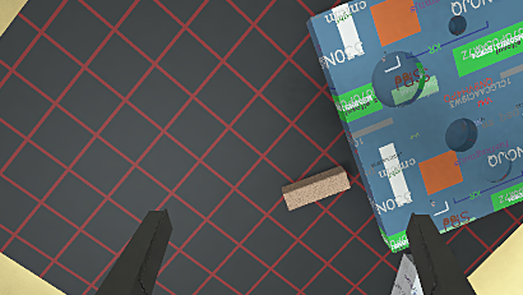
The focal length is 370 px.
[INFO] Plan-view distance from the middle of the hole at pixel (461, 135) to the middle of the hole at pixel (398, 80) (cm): 6.5
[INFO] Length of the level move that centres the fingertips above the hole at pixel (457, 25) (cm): 15.3
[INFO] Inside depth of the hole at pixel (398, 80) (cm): 1.0
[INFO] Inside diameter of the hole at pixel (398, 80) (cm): 3.9
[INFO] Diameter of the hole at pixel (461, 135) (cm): 2.6
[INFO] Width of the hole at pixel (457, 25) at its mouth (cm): 1.3
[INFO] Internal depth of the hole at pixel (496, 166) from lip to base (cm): 0.3
